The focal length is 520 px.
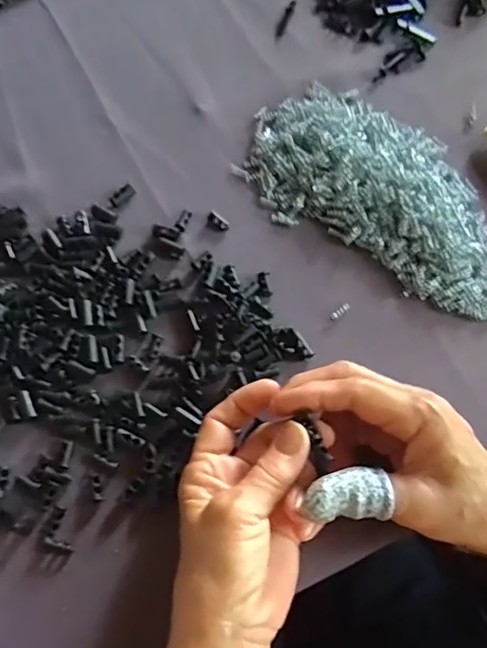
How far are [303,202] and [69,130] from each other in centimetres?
18.4

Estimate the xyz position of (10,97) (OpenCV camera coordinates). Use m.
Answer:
(-0.180, -0.175, 0.408)

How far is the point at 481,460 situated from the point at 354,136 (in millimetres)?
232

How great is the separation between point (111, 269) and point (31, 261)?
55 mm

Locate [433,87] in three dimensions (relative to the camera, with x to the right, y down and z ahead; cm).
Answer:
(14.7, -18.3, 41.6)

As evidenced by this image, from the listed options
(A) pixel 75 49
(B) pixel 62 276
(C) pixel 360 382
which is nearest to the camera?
(C) pixel 360 382

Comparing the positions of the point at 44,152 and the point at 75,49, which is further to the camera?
the point at 75,49

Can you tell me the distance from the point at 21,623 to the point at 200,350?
181 millimetres

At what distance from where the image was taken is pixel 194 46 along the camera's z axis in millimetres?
426

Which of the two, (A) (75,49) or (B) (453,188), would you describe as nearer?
(B) (453,188)

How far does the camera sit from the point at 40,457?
0.999 ft

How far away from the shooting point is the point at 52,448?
306mm

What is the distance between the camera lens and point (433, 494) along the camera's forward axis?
24.4 cm

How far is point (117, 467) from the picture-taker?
0.30 meters

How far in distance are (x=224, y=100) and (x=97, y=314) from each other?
196 millimetres

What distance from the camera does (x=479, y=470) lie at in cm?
25.1

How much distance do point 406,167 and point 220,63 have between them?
17.2 cm

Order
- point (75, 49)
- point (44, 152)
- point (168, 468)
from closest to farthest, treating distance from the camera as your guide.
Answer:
1. point (168, 468)
2. point (44, 152)
3. point (75, 49)

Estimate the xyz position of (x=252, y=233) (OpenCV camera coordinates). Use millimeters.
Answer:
(6, -62, 362)

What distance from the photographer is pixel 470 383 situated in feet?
1.08

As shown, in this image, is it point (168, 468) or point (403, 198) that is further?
point (403, 198)

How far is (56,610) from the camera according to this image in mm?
280

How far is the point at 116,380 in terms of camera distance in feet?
1.06
